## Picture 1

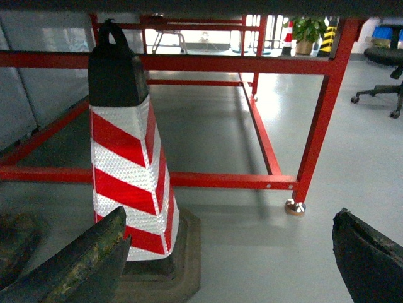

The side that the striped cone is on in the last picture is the left.
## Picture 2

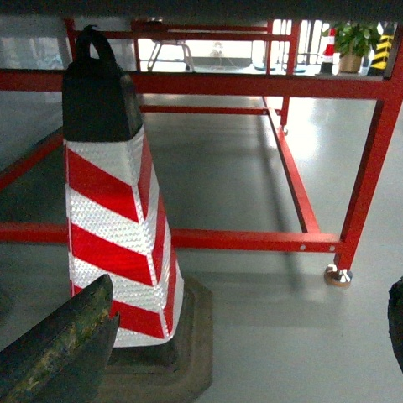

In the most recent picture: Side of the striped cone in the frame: left.
